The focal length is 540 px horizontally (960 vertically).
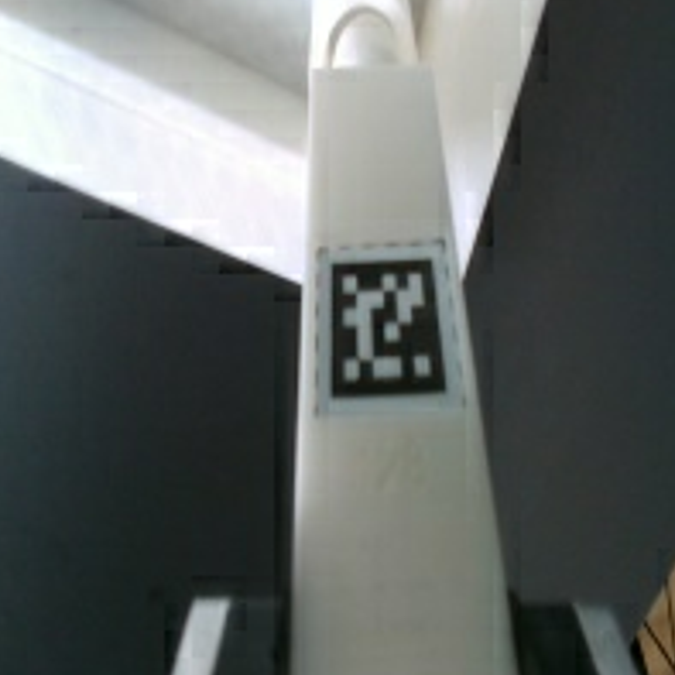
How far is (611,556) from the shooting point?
0.28 m

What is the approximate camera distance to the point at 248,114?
17.2 centimetres

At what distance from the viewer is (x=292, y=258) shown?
0.610ft

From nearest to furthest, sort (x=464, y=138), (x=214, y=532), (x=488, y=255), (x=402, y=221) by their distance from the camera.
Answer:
(x=402, y=221) → (x=464, y=138) → (x=488, y=255) → (x=214, y=532)

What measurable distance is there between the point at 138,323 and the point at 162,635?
0.12m

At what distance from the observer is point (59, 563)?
287 millimetres

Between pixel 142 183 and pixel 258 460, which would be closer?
pixel 142 183

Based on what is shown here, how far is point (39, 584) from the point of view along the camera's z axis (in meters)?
0.29

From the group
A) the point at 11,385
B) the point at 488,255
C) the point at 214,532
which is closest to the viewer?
the point at 488,255

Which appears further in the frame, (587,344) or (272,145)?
(587,344)

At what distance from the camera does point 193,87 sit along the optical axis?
0.556 feet

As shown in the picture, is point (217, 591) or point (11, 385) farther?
point (217, 591)

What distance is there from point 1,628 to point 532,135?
31.0cm

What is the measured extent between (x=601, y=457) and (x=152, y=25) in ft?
0.73

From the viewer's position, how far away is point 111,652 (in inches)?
12.39

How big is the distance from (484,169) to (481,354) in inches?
2.77

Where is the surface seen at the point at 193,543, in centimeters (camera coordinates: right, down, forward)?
(-7.4, 6.0, 28.2)

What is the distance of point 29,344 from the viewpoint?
236 mm

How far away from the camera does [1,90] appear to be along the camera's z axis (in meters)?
0.17

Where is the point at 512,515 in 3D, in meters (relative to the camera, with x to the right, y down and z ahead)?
(0.089, 0.051, 0.273)

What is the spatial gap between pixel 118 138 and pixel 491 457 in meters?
0.18

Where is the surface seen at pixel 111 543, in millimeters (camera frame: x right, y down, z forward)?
(-115, 59, 282)
